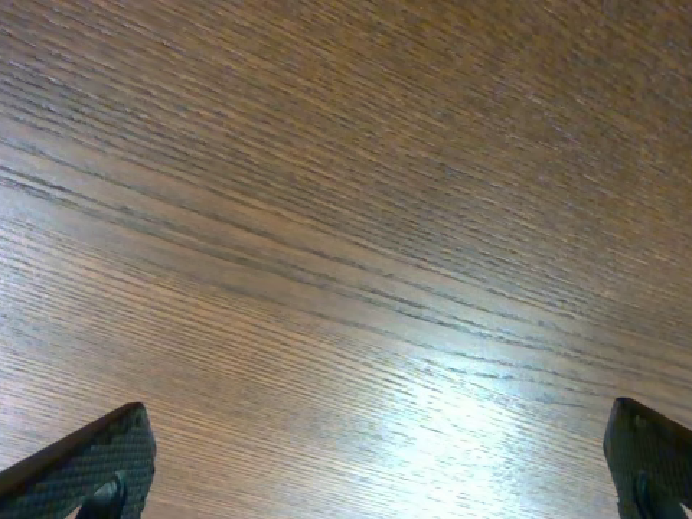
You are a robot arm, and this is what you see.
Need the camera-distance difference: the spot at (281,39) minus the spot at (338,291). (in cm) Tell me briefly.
About -3.0 cm.
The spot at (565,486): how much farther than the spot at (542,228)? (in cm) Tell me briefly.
The spot at (565,486) is 4.8 cm farther back.
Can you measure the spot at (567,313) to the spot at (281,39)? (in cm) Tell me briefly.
I'd say 12.4 cm.
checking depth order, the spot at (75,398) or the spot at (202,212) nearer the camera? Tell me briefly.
the spot at (202,212)
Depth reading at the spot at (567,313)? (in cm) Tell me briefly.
Close to 15.5 cm.
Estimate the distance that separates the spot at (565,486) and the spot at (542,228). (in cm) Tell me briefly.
It comes to 12.1 cm.
